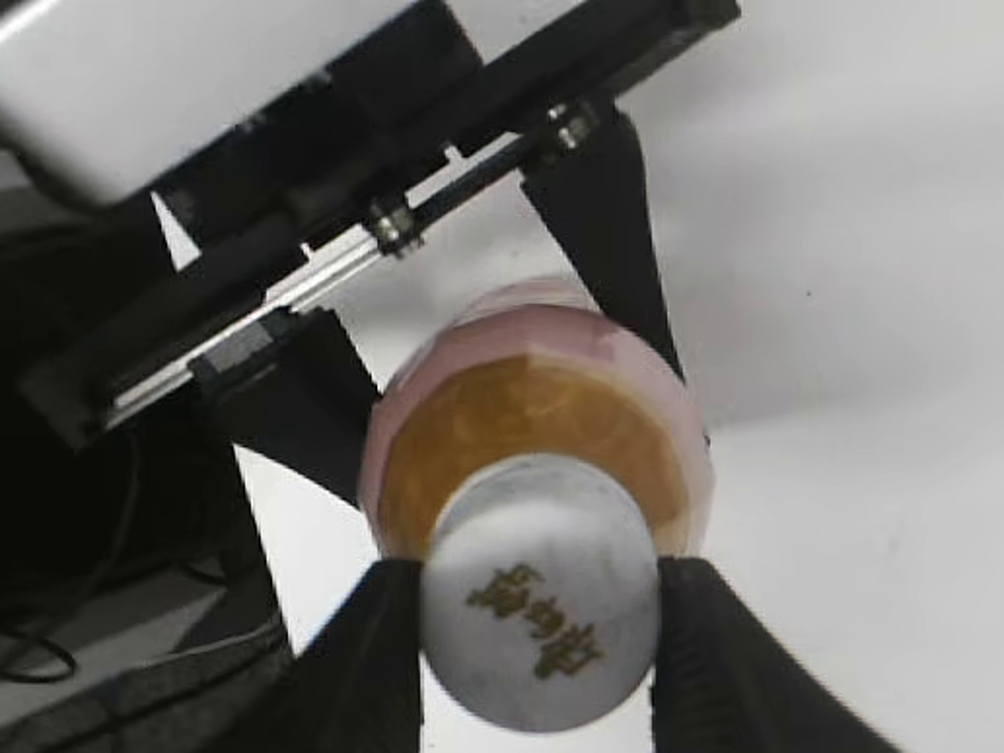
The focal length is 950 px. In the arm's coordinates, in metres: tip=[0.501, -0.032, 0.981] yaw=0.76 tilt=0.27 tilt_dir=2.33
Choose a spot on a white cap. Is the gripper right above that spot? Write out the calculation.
White cap: at (541, 615)
Where the gripper would land: (542, 631)
Offset right in the image ~ -0.001 m
Offset up in the image ~ 0.009 m
Image right, in the arm's axes = (cos(yaw), sin(yaw)) = (cos(0.76), sin(0.76)) = (0.725, 0.689)
Image up, in the arm's axes = (-sin(yaw), cos(yaw)) = (-0.689, 0.725)
Move = offset right * image right + offset up * image up = -0.001 * (0.725, 0.689) + 0.009 * (-0.689, 0.725) = (-0.007, 0.006) m
Target = tip + move = (0.501, -0.032) + (-0.007, 0.006) = (0.494, -0.026) m
Length of the move = sqrt((-0.007)**2 + 0.006**2) = 0.009 m
Lined up (within 0.02 m)? 0.009 < 0.02, so yes
